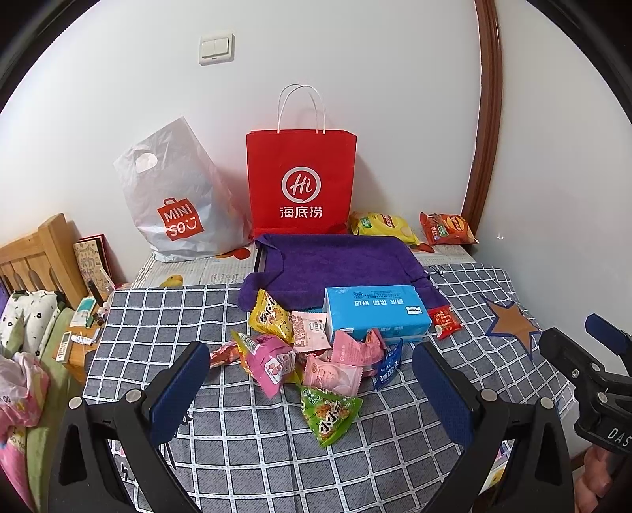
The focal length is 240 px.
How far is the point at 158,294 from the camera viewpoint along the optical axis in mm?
402

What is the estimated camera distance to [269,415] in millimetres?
261

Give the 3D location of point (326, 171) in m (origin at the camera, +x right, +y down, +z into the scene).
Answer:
(0.032, -0.221, 0.485)

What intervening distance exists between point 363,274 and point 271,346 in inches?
11.19

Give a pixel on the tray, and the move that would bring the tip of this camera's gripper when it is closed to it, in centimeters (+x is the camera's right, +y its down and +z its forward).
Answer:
(259, 259), offset (-10.9, -6.7, 37.1)

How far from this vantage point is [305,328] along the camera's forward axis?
338 millimetres

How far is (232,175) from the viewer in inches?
22.83

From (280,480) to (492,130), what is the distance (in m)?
0.962

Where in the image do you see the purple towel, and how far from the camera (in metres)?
(340, 264), 0.528 metres

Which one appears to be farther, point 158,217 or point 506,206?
point 506,206

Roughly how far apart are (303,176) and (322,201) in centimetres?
7.3

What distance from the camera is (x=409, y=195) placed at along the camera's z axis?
67.4 centimetres

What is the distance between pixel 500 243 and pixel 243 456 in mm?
838

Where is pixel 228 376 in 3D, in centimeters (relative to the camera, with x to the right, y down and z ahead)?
(-11.6, 14.3, 30.6)

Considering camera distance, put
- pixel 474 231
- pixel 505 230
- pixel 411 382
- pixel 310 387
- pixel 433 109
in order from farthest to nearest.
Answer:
pixel 474 231 → pixel 505 230 → pixel 433 109 → pixel 411 382 → pixel 310 387

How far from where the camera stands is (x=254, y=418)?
254 millimetres

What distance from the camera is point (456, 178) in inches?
25.65

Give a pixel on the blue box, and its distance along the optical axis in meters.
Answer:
(375, 312), 0.341 meters

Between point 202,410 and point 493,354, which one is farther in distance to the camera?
point 493,354

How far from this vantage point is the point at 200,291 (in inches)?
16.74
